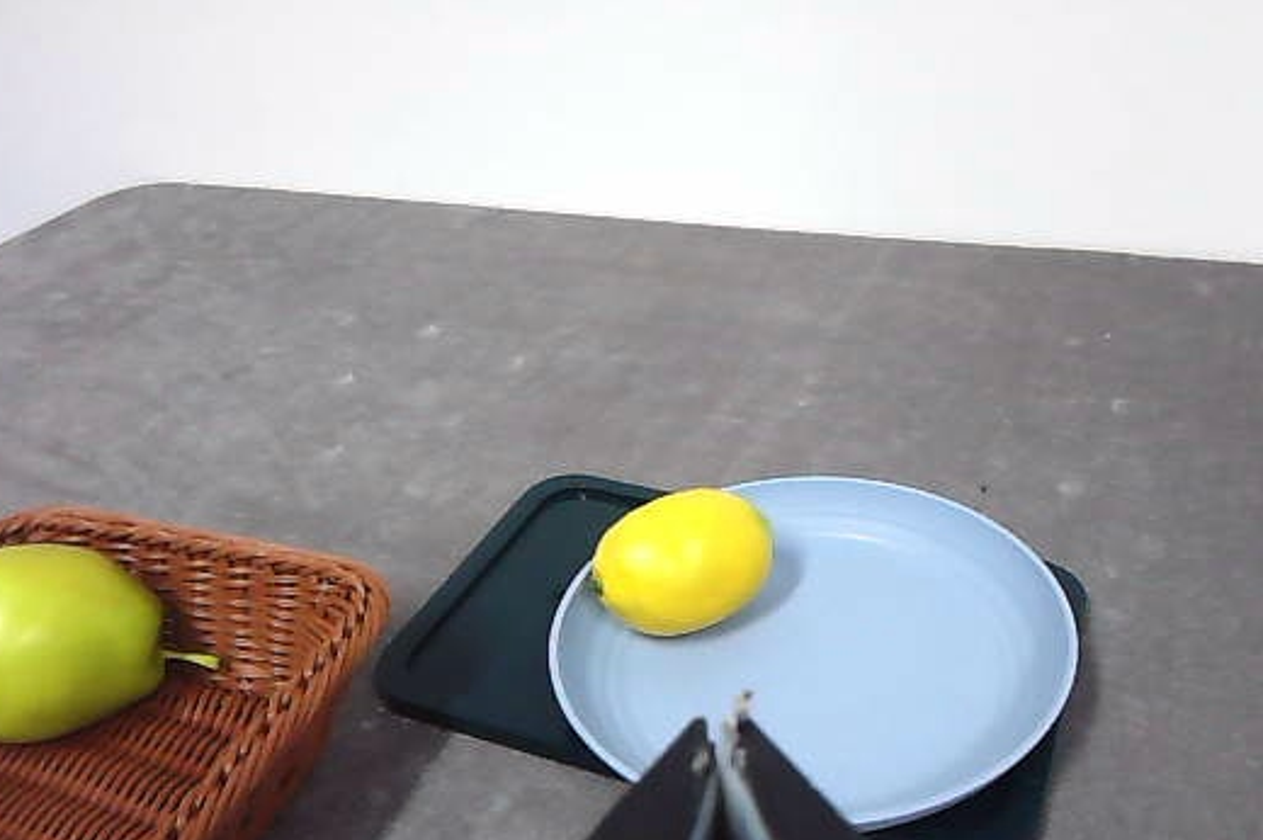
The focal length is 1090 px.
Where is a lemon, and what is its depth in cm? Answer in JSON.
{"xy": [683, 562], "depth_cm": 41.9}
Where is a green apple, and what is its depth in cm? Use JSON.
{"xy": [40, 630], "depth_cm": 38.5}
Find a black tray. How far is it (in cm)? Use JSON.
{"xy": [467, 671], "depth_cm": 44.7}
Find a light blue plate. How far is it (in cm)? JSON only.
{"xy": [904, 649], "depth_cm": 43.6}
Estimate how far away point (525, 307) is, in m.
0.726
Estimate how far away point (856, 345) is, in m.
0.659
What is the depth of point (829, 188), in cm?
77.8
